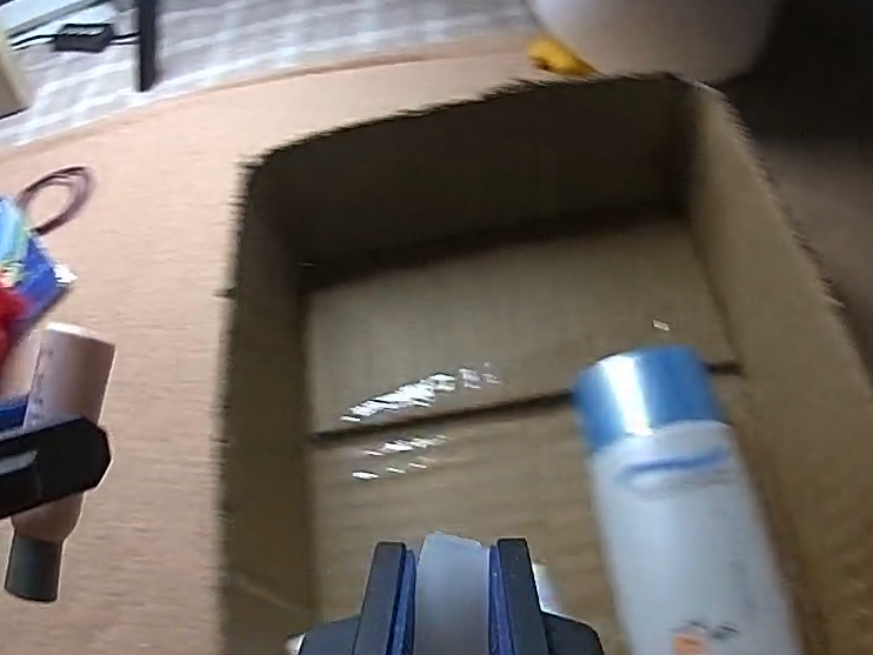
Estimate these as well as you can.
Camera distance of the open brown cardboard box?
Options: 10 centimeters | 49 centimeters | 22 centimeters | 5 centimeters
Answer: 22 centimeters
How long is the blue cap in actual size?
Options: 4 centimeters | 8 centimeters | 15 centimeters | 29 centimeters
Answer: 4 centimeters
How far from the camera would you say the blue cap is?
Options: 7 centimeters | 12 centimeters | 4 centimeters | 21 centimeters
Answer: 21 centimeters
